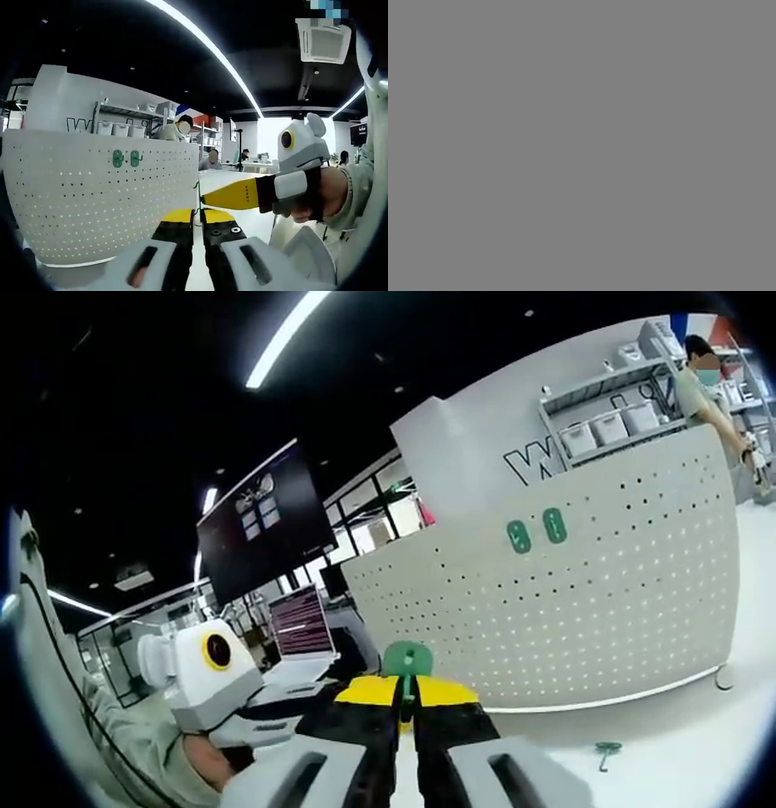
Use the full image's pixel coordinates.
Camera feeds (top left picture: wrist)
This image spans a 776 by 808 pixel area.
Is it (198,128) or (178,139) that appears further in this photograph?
(198,128)

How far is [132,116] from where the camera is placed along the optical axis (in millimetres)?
2688

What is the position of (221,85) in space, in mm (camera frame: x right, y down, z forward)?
(721, -1753, 3261)

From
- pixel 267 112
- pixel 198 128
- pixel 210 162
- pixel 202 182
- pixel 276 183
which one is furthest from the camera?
pixel 267 112

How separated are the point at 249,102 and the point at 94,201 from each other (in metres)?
5.006

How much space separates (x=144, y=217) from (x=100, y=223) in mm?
144

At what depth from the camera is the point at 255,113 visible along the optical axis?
204.82 inches

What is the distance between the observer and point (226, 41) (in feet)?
5.235

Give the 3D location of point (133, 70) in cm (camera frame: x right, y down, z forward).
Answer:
(-136.7, -170.3, 220.2)

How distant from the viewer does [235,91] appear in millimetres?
3602

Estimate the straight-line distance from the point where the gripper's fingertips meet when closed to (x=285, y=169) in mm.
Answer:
132

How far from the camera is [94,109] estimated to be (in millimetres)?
1922

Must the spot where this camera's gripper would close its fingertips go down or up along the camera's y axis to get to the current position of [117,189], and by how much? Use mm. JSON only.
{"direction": "down", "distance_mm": 56}

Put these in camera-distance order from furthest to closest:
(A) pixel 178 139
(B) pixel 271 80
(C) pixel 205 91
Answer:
(C) pixel 205 91 → (B) pixel 271 80 → (A) pixel 178 139

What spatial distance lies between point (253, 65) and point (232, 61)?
500 mm

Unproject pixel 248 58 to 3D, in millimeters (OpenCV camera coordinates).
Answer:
(1071, -1814, 1967)

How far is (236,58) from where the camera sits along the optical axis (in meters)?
2.033

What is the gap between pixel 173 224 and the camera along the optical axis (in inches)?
3.00

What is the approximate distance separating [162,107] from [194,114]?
80.03 inches

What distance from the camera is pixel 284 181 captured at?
86 millimetres

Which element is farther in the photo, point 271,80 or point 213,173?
point 271,80

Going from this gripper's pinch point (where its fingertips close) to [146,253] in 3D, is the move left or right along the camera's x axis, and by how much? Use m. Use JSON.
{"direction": "left", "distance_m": 0.022}

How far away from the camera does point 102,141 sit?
242mm

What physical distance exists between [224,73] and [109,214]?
3.257 m

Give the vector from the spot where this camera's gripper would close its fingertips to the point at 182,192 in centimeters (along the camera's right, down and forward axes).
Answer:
(-4.8, 11.8, 35.0)

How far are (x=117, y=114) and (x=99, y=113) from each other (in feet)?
1.396
